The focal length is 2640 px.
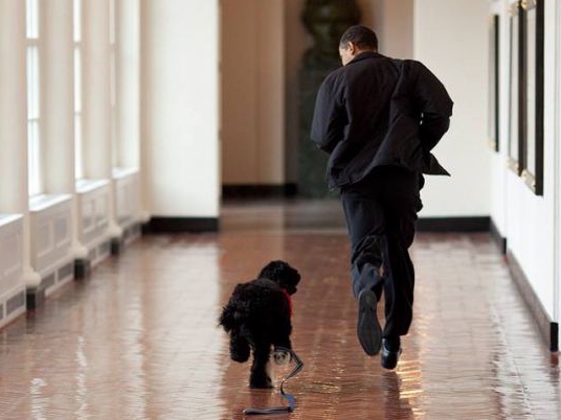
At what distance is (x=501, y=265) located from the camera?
2275 cm

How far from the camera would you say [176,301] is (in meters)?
19.0

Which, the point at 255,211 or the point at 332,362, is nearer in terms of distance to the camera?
the point at 332,362

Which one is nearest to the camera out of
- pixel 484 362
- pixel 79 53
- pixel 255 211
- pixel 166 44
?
pixel 484 362

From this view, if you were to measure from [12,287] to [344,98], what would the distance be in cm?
491

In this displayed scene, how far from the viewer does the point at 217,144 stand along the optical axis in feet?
92.8

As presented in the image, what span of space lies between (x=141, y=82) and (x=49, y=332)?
11557 millimetres

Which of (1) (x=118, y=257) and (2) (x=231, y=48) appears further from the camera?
(2) (x=231, y=48)

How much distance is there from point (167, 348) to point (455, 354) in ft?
5.63

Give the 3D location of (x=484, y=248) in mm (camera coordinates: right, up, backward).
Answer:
(1958, -367, -25405)

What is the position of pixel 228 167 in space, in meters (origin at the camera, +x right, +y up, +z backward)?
(-0.76, 0.62, -38.63)

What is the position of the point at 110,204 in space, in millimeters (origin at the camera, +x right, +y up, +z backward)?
(-1587, 54, -24687)

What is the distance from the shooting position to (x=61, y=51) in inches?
812

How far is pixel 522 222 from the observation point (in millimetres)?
20171

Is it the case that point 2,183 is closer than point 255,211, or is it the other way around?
point 2,183

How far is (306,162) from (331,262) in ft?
46.1

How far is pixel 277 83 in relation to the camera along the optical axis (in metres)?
38.1

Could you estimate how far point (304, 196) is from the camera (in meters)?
37.5

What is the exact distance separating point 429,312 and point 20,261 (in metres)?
2.80

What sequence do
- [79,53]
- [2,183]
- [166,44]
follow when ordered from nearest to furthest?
1. [2,183]
2. [79,53]
3. [166,44]

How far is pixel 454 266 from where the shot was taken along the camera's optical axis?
2266cm

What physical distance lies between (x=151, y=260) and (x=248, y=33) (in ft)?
47.1

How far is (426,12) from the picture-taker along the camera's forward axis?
91.0 feet
